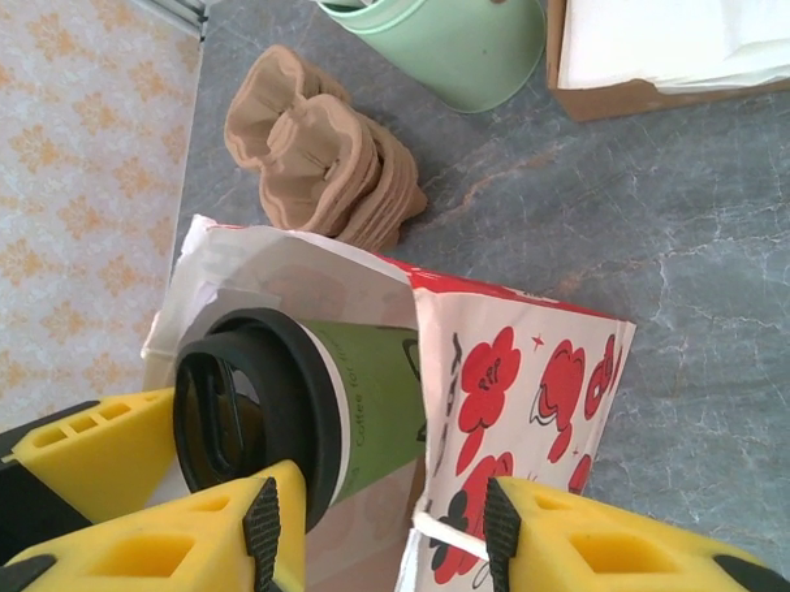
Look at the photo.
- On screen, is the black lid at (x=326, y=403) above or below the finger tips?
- above
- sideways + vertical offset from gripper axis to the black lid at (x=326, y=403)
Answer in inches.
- left 0.7 in / down 1.1 in
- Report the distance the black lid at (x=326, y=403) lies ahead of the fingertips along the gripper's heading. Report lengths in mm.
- 68 mm
